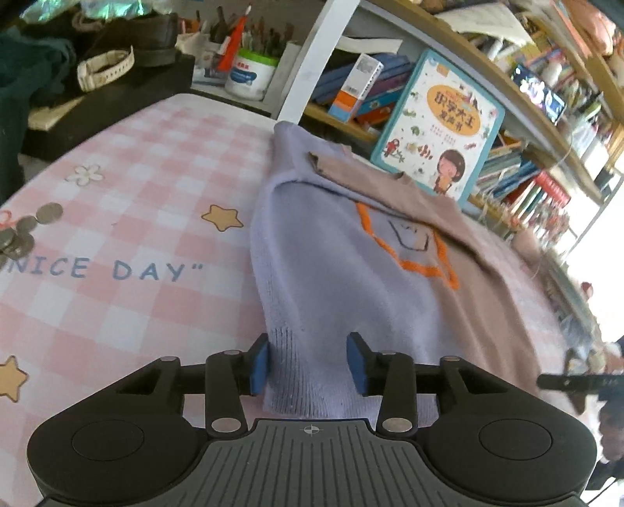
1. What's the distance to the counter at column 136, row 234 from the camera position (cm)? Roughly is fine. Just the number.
18
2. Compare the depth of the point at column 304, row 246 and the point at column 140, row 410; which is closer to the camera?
point at column 140, row 410
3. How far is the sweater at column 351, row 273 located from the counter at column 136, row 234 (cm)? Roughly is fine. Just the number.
16
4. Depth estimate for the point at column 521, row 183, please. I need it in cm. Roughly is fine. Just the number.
64
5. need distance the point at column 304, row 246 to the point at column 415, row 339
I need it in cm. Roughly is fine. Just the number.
11
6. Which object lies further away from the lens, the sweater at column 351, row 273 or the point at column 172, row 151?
point at column 172, row 151
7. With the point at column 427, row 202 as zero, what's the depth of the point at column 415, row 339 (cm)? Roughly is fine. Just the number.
-26
